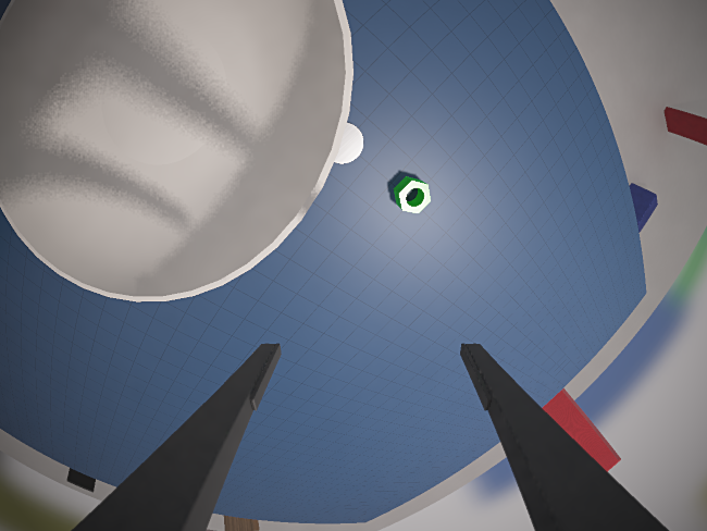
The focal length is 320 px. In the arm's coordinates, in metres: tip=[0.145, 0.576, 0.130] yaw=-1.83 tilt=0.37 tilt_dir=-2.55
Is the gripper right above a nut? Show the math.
Nut: at (417, 200)
Where the gripper would land: (326, 236)
Error right in the picture ≈ 0.058 m
Error up in the picture ≈ 0.020 m
Picture right, in the arm's axes = (cos(yaw), sin(yaw)) = (cos(-1.83), sin(-1.83)) = (-0.256, -0.967)
Picture up, in the arm's axes = (-sin(yaw), cos(yaw)) = (0.967, -0.256)
Move = error right · picture right + error up · picture up = 0.058 · (-0.256, -0.967) + 0.020 · (0.967, -0.256) = (0.004, -0.061) m
Goal = tip + move = (0.145, 0.576) + (0.004, -0.061) = (0.149, 0.515) m
Distance to move = √(0.004² + (-0.061)²) = 0.061 m
Lined up (within 0.02 m)? 0.061 ≥ 0.02, so no
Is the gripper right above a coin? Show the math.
Coin: at (350, 145)
Where the gripper would land: (326, 236)
Error right in the picture ≈ 0.017 m
Error up in the picture ≈ 0.056 m
Picture right, in the arm's axes = (cos(yaw), sin(yaw)) = (cos(-1.83), sin(-1.83)) = (-0.256, -0.967)
Picture up, in the arm's axes = (-sin(yaw), cos(yaw)) = (0.967, -0.256)
Move = error right · picture right + error up · picture up = 0.017 · (-0.256, -0.967) + 0.056 · (0.967, -0.256) = (0.050, -0.031) m
Goal = tip + move = (0.145, 0.576) + (0.050, -0.031) = (0.195, 0.545) m
Distance to move = √(0.050² + (-0.031)²) = 0.059 m
Lined up (within 0.02 m)? 0.059 ≥ 0.02, so no
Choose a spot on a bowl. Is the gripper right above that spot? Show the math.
Bowl: at (164, 115)
Where the gripper would land: (326, 236)
Error right in the picture ≈ -0.084 m
Error up in the picture ≈ 0.085 m
Picture right, in the arm's axes = (cos(yaw), sin(yaw)) = (cos(-1.83), sin(-1.83)) = (-0.256, -0.967)
Picture up, in the arm's axes = (-sin(yaw), cos(yaw)) = (0.967, -0.256)
Move = error right · picture right + error up · picture up = -0.084 · (-0.256, -0.967) + 0.085 · (0.967, -0.256) = (0.104, 0.059) m
Goal = tip + move = (0.145, 0.576) + (0.104, 0.059) = (0.249, 0.635) m
Distance to move = √(0.104² + 0.059²) = 0.120 m
Lined up (within 0.02 m)? 0.120 ≥ 0.02, so no
